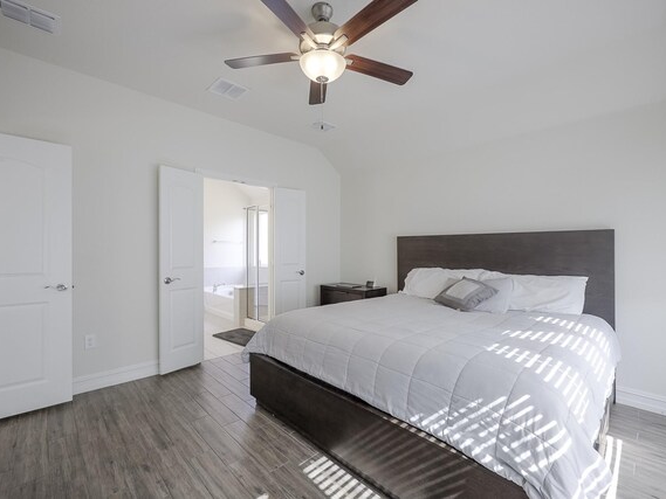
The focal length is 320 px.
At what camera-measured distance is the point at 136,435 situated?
209 cm

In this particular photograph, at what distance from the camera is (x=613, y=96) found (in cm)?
262

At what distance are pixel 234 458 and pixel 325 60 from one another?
7.75 ft

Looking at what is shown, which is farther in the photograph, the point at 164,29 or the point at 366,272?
the point at 366,272

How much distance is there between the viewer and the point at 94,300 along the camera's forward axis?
2799mm

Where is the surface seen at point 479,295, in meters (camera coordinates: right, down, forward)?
(1.21, 0.38, 2.73)

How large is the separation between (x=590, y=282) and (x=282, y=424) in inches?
108

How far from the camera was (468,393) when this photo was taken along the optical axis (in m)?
1.38

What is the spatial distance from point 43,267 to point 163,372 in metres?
1.38

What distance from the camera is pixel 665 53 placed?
2260 mm

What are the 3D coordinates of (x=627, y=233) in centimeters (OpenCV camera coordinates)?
(235, -13, 266)

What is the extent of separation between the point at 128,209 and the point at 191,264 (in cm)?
79

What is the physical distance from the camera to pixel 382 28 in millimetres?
2153

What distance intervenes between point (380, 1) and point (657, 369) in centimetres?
322

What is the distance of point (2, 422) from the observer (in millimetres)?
2229

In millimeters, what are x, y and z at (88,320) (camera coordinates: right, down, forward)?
(-2130, 621, 2761)

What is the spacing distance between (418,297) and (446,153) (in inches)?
67.8

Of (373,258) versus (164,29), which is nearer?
(164,29)

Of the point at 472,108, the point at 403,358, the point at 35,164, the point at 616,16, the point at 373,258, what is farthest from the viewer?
the point at 373,258

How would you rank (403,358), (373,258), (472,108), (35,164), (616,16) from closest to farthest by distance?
(403,358)
(616,16)
(35,164)
(472,108)
(373,258)

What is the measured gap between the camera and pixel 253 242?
5537 millimetres

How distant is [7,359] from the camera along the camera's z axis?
7.50 feet

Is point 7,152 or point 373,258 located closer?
point 7,152
